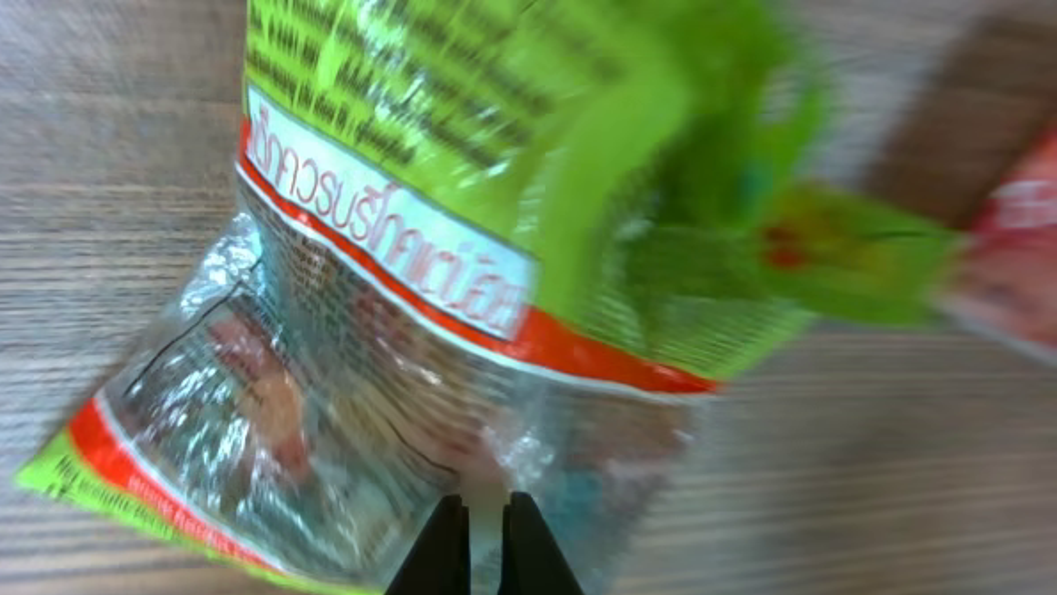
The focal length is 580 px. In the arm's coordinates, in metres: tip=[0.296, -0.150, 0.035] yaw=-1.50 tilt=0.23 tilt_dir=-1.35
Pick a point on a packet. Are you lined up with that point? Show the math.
Packet: pixel (359, 388)
Spot straight below the gripper: (453, 424)
Gap right in the picture ≈ -0.019 m
Gap up in the picture ≈ 0.008 m
Picture right, in the arm's axes = (cos(yaw), sin(yaw)) = (cos(-1.50), sin(-1.50)) = (0.071, -0.997)
Picture up, in the arm's axes = (-sin(yaw), cos(yaw)) = (0.997, 0.071)
Move = gap right * picture right + gap up * picture up = -0.019 * (0.071, -0.997) + 0.008 * (0.997, 0.071) = (0.007, 0.020) m
Goal = tip + move = (0.296, -0.150) + (0.007, 0.020) = (0.303, -0.130) m
Length of the move = sqrt(0.007^2 + 0.020^2) = 0.021 m
Lined up (within 0.02 m)? 0.021 >= 0.02, so no
